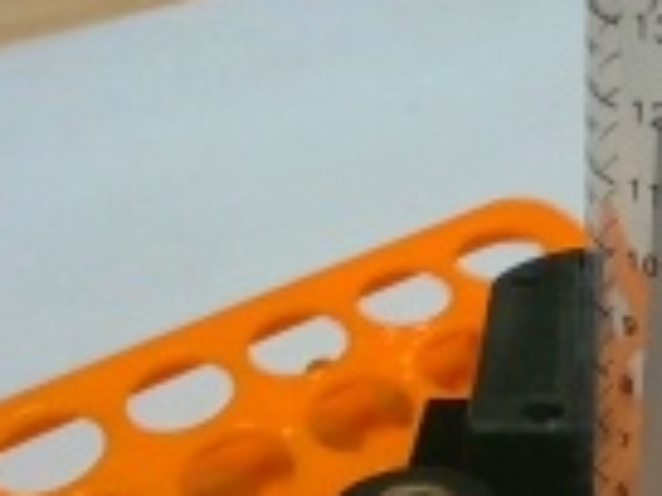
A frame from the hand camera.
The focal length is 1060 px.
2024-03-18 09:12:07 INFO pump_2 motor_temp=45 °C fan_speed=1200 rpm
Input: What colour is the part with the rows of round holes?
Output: Bright orange.
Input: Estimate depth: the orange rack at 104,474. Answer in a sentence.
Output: It's 17.7cm away.
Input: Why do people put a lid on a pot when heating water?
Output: A lid keeps the heat in, so the water boils sooner.
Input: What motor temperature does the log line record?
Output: The log line records a motor temperature of 45 °C.
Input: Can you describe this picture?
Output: A close, blurry view shows an orange holder with rows of round holes on a pale surface, with a black gripper part and a strip of printed numbers at the right.
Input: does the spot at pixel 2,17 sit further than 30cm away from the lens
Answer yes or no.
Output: Yes.
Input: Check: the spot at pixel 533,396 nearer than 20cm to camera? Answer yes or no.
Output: Yes.
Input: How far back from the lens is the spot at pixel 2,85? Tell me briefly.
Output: About 38.5cm.
